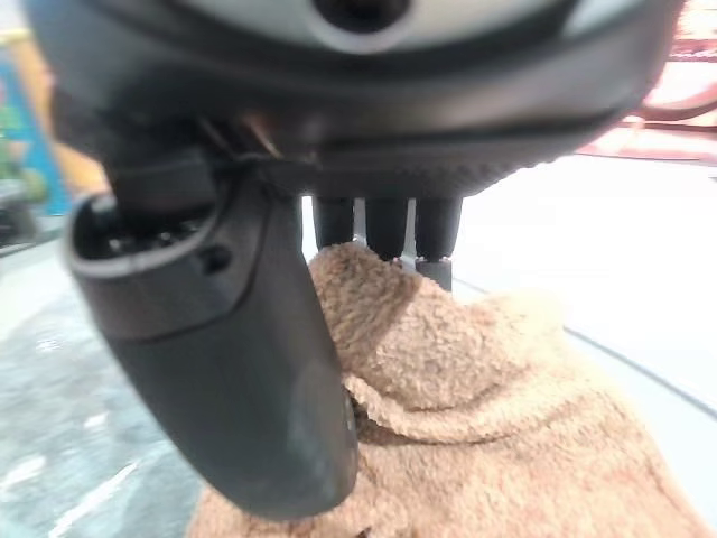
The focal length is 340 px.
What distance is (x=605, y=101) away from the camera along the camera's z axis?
50 mm

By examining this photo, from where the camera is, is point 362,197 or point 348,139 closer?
point 348,139

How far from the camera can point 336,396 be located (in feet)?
0.243

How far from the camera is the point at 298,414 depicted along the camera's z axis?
0.210 ft

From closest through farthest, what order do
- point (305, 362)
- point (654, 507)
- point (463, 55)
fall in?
point (463, 55), point (305, 362), point (654, 507)

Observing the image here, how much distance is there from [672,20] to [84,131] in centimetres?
7.8

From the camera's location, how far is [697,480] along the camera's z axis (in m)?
0.136

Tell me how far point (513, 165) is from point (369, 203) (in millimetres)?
67

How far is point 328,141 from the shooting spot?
52 millimetres

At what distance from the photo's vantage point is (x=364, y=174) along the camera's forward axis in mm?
61

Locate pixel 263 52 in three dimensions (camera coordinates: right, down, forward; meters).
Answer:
(-0.011, -0.028, 0.041)

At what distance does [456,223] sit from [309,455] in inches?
3.44

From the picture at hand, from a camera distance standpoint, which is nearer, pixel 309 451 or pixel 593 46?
pixel 593 46

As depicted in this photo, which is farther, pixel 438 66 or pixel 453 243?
pixel 453 243

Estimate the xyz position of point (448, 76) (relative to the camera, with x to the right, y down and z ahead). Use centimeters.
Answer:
(1.2, -2.6, 4.3)

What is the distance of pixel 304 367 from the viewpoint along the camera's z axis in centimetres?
6.3

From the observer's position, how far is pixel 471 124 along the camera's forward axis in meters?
0.050

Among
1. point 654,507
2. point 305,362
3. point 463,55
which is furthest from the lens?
point 654,507

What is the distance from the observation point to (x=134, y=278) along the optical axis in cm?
4.5

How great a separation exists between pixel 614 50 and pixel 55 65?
7.1 cm

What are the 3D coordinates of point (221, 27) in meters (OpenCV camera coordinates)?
(-0.015, -0.028, 0.038)

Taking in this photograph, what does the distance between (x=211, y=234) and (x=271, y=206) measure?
1.3cm
